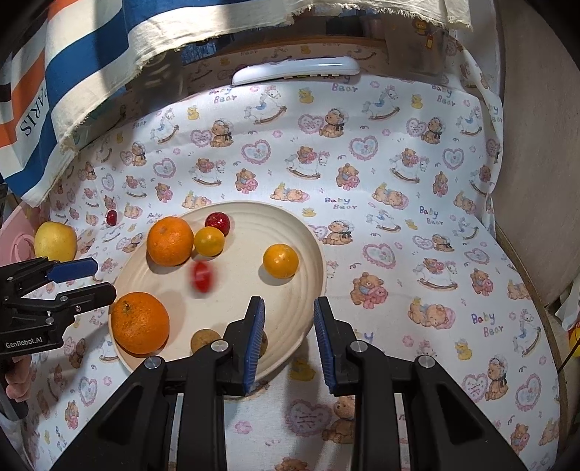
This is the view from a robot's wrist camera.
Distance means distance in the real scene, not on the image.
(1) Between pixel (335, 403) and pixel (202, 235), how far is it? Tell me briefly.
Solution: 175 mm or so.
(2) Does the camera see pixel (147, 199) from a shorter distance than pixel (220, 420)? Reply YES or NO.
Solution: NO
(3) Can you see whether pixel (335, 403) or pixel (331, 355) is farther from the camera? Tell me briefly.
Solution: That's pixel (335, 403).
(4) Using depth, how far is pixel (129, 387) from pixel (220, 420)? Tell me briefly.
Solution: 33 mm or so.
